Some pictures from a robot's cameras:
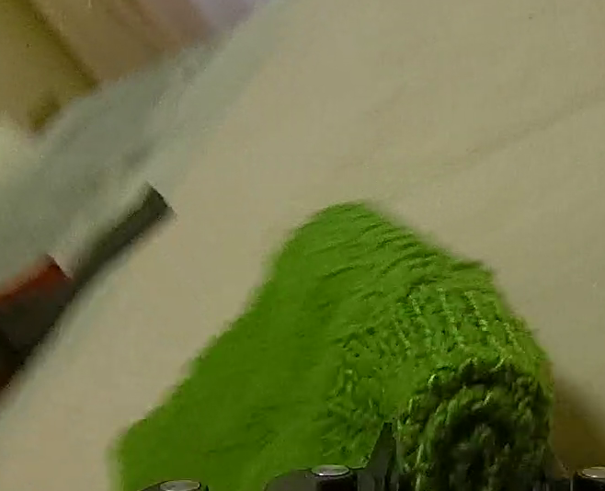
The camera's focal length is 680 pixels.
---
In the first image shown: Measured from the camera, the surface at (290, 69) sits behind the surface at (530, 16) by 37.6 centimeters.
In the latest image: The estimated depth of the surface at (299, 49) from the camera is 100.2 centimeters.
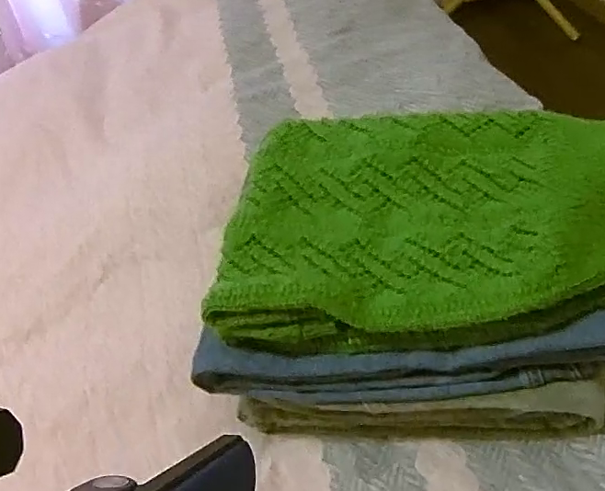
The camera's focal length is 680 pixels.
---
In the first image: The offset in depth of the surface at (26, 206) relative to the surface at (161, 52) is -104.8 centimeters.
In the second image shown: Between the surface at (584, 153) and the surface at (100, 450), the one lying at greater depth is the surface at (100, 450).
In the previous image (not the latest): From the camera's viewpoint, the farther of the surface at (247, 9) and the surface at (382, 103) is the surface at (247, 9).
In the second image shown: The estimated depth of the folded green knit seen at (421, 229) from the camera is 49.9 centimeters.
